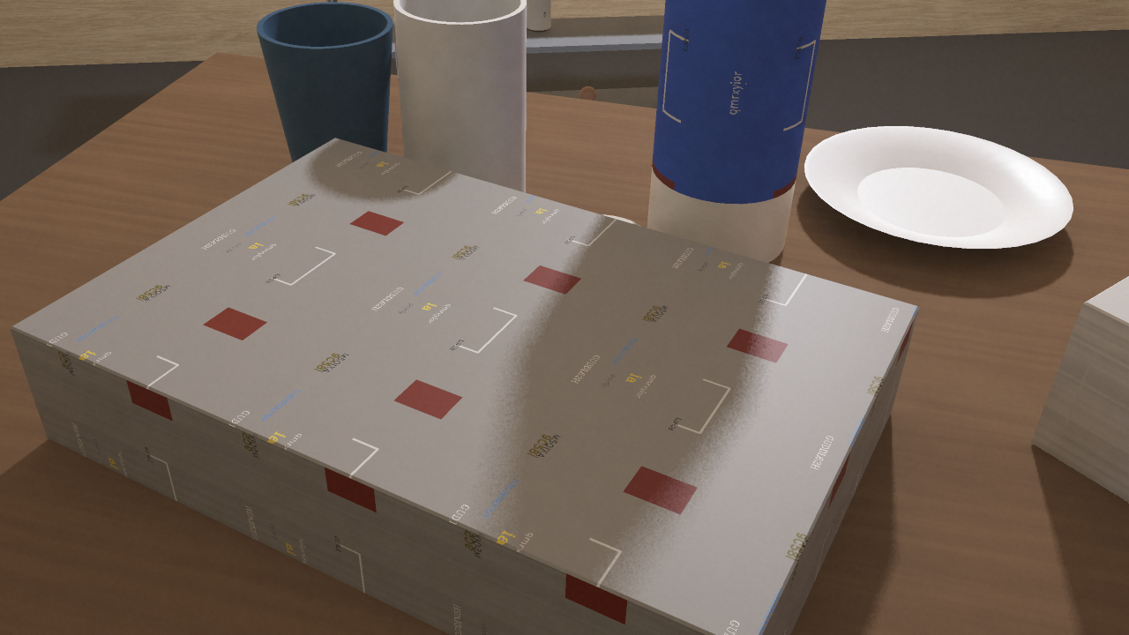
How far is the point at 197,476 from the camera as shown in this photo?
38.7 centimetres

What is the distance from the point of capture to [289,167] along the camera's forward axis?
1.678 feet

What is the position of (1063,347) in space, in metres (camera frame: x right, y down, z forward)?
(0.239, 0.014, 0.503)

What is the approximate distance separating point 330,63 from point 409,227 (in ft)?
0.425

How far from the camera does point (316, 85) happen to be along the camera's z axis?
55.1cm

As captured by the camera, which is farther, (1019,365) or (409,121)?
(409,121)

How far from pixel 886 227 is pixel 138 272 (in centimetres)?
37.3

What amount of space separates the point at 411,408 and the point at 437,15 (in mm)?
291

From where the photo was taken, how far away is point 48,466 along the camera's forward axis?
419 mm

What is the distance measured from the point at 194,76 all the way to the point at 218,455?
453mm

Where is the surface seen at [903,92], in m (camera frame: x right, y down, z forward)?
(0.953, -0.633, 2.958)

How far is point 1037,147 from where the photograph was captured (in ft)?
8.809

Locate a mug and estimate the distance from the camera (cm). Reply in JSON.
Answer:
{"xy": [464, 85], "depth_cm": 53.7}

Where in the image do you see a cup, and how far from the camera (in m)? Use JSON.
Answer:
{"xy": [330, 75], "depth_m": 0.548}

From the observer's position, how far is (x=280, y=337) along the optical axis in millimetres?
398

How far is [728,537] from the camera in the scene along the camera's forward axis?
0.321m

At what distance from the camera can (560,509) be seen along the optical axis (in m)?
0.329

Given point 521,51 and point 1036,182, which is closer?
point 521,51

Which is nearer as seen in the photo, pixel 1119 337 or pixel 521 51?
pixel 1119 337
